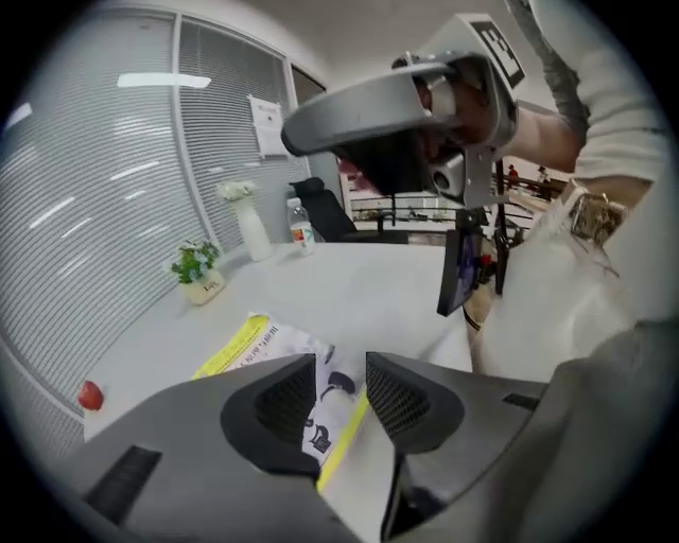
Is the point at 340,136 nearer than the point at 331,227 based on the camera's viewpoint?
Yes

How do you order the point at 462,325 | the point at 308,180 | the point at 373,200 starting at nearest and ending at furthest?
1. the point at 462,325
2. the point at 308,180
3. the point at 373,200

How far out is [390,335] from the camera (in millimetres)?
236

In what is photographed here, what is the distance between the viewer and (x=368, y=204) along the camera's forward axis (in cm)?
274.4

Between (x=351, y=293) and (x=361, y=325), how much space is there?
0.088 meters

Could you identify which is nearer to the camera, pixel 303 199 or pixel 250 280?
pixel 250 280

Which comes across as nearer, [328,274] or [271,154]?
[328,274]

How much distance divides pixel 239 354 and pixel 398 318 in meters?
0.283

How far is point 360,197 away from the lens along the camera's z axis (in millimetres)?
2760

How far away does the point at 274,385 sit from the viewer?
0.214ft

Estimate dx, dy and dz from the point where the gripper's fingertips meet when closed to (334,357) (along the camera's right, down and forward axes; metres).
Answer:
(-0.016, 0.070, 0.106)

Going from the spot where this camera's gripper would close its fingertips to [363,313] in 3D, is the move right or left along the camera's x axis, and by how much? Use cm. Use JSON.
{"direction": "right", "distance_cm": 3.4}

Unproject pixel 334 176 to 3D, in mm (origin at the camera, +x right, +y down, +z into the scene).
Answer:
(-88, -1470, 2214)

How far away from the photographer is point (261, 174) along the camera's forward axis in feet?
3.215

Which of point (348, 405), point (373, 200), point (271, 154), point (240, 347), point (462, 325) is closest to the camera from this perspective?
point (348, 405)

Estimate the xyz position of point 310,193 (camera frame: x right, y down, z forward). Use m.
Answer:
(-0.260, -0.686, 1.281)

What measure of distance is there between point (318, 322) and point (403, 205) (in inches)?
108.15

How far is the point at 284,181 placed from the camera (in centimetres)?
120.2

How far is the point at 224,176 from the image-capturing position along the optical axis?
29.02 inches

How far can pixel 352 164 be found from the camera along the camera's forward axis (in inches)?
4.10

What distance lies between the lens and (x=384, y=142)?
0.088m

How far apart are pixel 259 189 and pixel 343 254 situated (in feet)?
3.032

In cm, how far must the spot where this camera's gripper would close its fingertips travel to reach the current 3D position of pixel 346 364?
12.4

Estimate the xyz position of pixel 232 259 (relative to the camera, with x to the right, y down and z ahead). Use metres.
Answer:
(-0.517, -0.066, 0.683)

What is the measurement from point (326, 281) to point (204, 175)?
92.2 cm

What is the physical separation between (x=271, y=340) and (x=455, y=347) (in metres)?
0.292

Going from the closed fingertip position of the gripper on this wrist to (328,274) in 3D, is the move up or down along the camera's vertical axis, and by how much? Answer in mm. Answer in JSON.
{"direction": "up", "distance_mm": 50}
